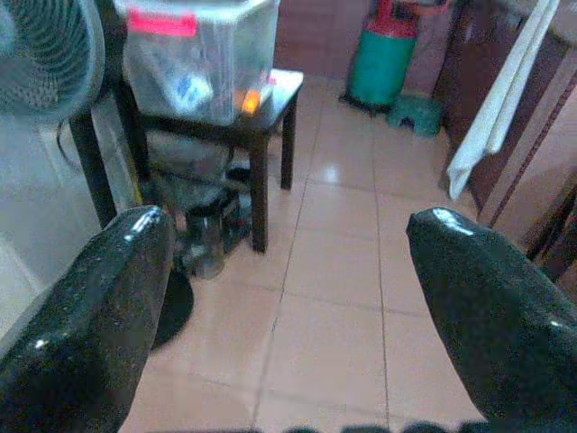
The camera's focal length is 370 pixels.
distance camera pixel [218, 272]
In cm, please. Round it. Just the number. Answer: 103
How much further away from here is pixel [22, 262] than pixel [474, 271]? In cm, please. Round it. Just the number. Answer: 71
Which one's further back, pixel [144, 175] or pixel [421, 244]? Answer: pixel [144, 175]
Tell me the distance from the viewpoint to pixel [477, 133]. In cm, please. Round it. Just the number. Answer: 119
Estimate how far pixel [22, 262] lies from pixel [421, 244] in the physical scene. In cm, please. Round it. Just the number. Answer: 92
